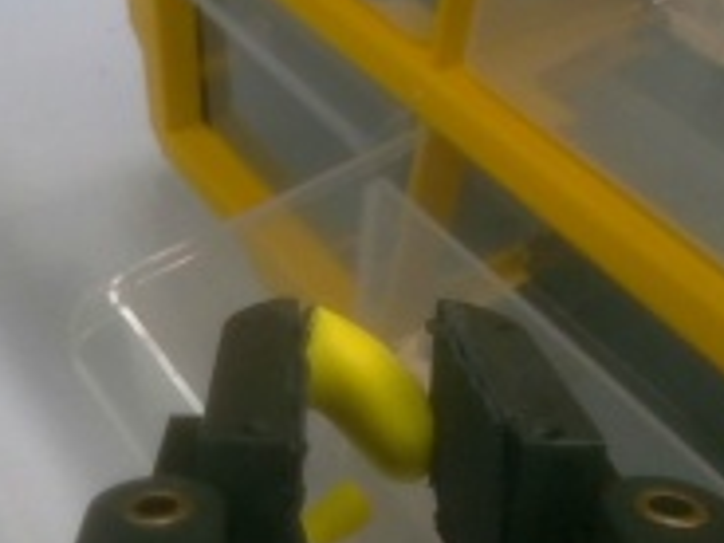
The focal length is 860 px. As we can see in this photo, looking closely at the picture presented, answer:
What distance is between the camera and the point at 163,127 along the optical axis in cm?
32.5

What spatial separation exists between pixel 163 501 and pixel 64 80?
0.349 metres

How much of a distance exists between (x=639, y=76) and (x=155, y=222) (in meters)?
0.207

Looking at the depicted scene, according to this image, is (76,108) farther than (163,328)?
Yes

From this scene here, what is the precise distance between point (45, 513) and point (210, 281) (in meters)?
0.109

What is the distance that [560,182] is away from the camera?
177mm

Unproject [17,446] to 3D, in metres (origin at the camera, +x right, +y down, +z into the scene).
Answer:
(-0.106, 0.054, 0.254)

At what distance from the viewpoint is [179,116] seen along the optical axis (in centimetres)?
32.2

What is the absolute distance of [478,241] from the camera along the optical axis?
213 millimetres

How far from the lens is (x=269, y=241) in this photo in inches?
7.40

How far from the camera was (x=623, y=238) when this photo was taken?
0.168 m

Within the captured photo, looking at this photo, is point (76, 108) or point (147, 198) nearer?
point (147, 198)

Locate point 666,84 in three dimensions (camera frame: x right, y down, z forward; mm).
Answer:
(54, -33, 160)

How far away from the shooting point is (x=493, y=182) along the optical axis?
0.202 metres

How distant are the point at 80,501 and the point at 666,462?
0.165 metres

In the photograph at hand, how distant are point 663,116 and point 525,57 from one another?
3.3 centimetres

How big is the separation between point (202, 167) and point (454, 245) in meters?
0.152

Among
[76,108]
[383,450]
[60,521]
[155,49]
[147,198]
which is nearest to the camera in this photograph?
[383,450]

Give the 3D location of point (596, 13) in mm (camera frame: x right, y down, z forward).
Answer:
(43, -48, 166)

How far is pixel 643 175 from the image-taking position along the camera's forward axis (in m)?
0.169

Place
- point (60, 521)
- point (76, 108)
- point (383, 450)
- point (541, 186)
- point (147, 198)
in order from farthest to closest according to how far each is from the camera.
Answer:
point (76, 108) > point (147, 198) > point (60, 521) > point (541, 186) > point (383, 450)

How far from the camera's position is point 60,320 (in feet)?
0.945

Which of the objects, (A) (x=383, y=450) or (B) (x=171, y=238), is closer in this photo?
(A) (x=383, y=450)
